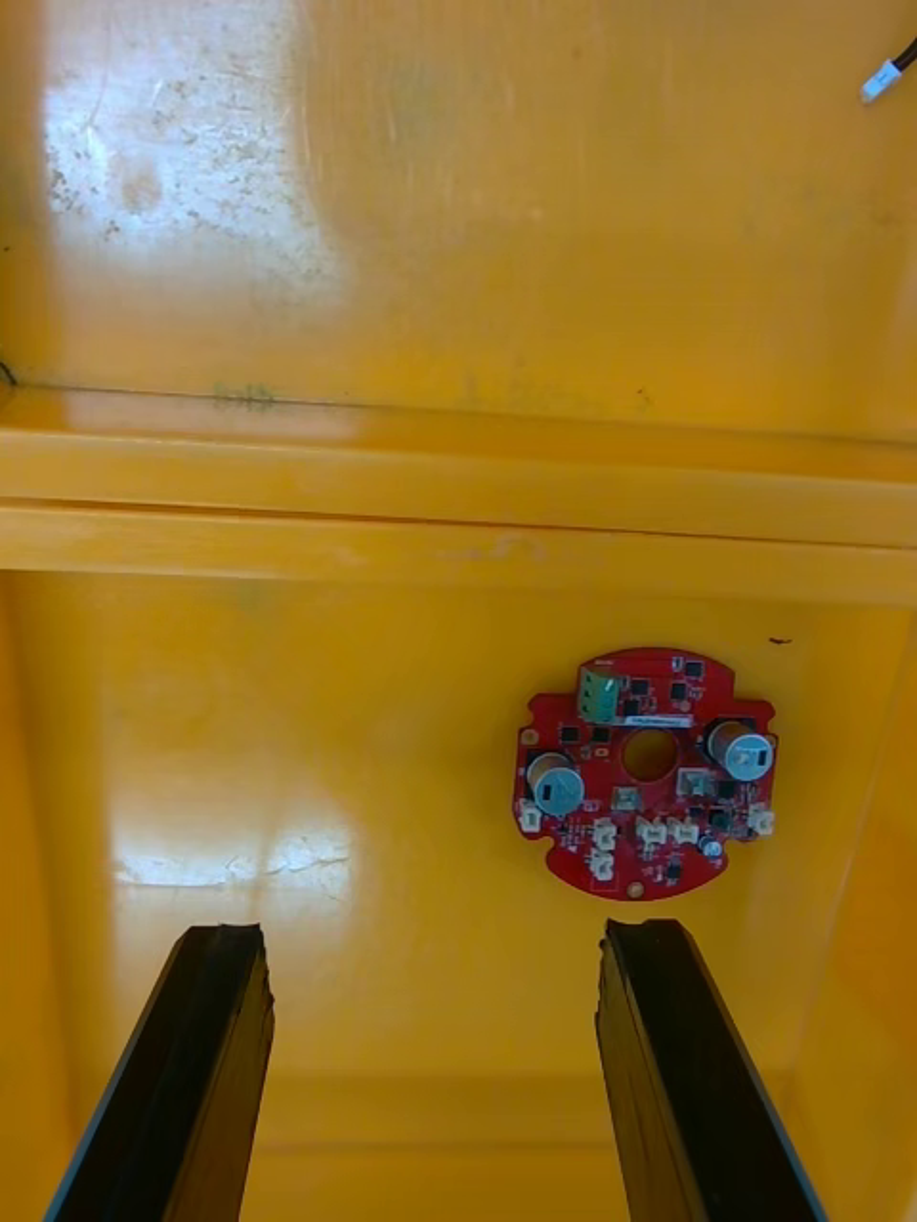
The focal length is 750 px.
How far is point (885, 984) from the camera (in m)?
0.27
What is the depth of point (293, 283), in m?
0.21
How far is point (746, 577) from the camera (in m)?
0.18
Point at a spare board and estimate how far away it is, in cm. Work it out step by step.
Pixel: (648, 770)
Endpoints: (516, 767), (771, 780)
Size in the image = √((771 − 516)² + (780 − 767)²) = 255 px
Actual size ≈ 9.0 cm
Distance from the camera = focal length × actual size / size in the image = 750 × 9.0 / 255 = 26.5 cm
